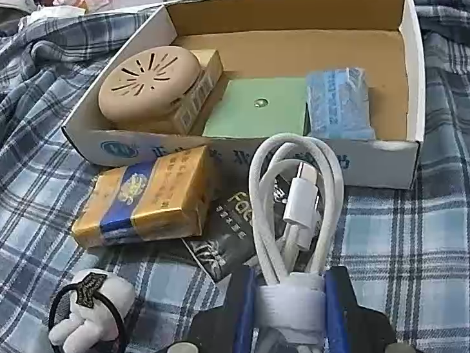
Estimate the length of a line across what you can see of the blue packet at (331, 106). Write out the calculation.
Real size ≈ 3.8 cm
Edge pixels: (308, 108), (368, 103)
Size in pixels = sqrt((368 - 308)^2 + (108 - 103)^2) = 60 px
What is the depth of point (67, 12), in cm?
44.5
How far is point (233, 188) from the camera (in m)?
0.22
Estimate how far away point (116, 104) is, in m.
0.25
